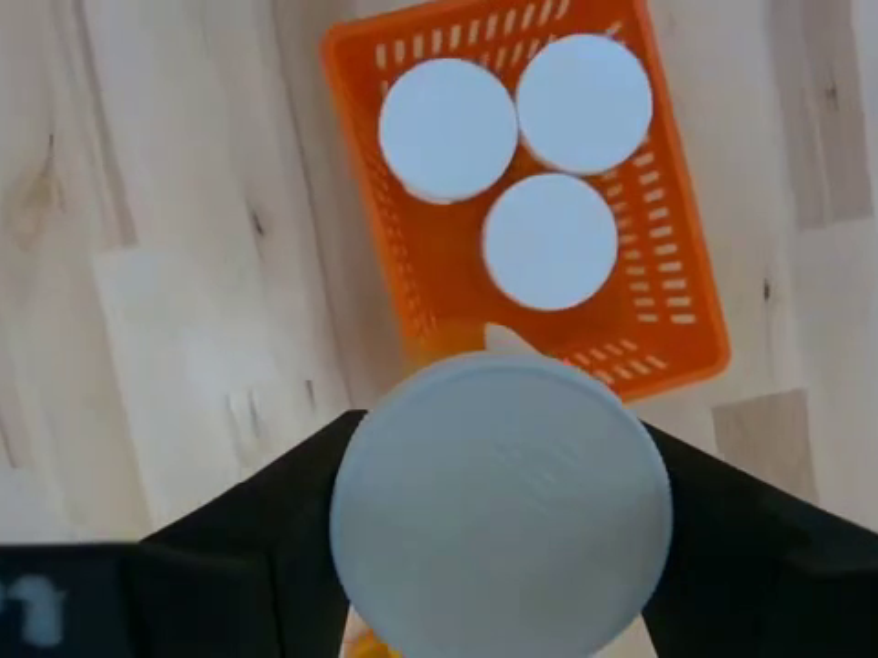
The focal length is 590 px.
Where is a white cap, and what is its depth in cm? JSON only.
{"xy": [584, 88], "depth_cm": 19.3}
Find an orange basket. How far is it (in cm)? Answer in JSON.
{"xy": [641, 337], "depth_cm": 25.6}
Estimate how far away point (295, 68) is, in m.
0.25
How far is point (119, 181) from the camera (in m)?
0.25
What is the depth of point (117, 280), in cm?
25.5
